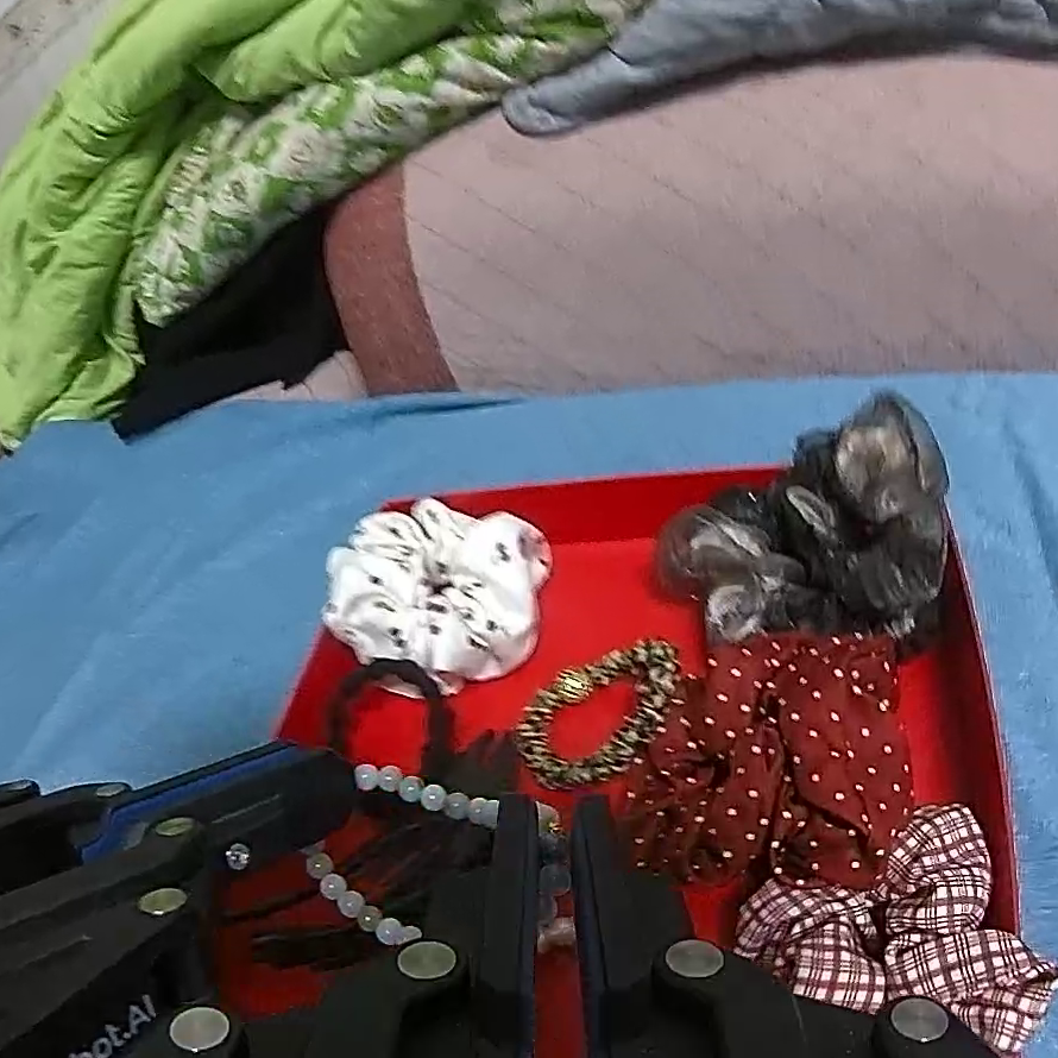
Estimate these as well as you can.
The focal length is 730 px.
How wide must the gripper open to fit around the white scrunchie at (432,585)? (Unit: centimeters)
Around 8.0 centimeters, I'd say.
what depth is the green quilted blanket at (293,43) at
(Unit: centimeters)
About 35.4 centimeters.
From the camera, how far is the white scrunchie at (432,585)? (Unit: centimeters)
It's roughly 26.6 centimeters from the lens.
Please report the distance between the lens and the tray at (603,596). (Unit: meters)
About 0.289 meters.
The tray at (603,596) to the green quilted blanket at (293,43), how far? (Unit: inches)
The distance is about 17.0 inches.
